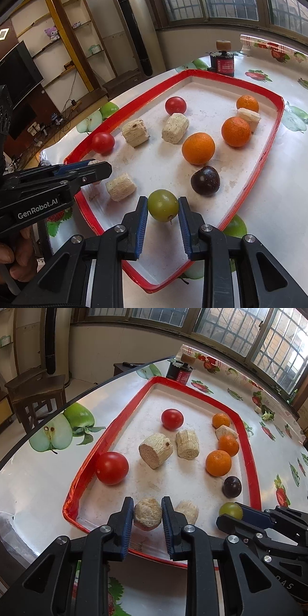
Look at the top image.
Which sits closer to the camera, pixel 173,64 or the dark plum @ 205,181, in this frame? the dark plum @ 205,181
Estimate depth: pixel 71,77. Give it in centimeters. 150.6 cm
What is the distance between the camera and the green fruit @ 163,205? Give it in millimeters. 104 mm
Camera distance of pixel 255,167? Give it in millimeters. 132 mm
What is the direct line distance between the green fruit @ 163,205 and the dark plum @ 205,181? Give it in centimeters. 4.5 cm
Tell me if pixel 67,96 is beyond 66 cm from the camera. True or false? true
